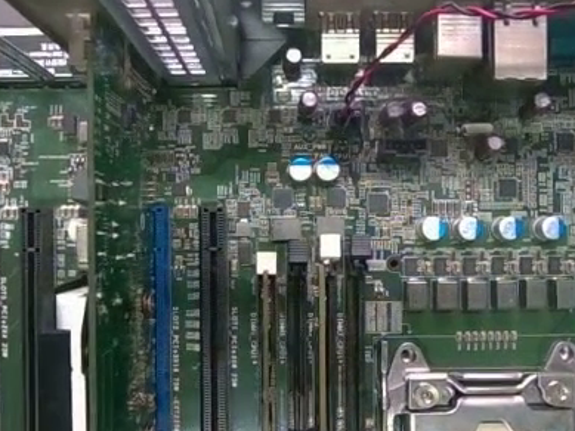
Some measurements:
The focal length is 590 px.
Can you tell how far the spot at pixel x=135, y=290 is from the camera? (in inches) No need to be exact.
Depth: 7 in.
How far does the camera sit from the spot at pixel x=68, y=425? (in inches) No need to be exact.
Maybe 5 in.
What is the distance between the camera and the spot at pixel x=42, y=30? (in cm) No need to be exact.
Looks like 15 cm.
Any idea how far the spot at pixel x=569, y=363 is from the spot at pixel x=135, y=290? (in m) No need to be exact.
Around 0.15 m.
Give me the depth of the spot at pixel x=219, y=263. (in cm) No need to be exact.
Roughly 20 cm from the viewpoint.
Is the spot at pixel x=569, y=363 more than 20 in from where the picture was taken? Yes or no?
No.
